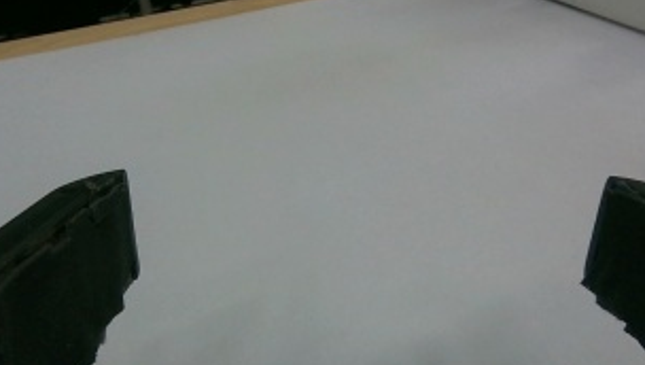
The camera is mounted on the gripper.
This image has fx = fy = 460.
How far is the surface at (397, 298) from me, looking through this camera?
19.1 cm
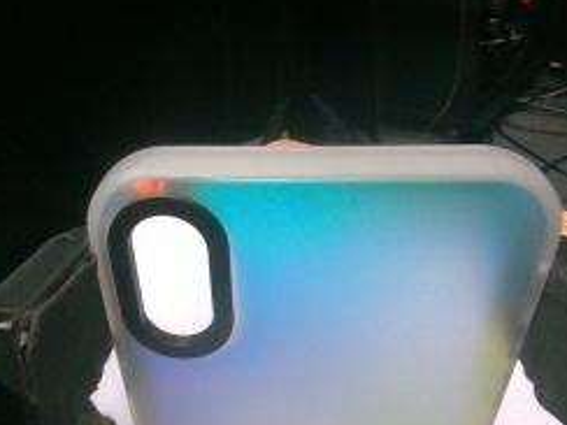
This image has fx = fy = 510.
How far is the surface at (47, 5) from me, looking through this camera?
102.4 cm
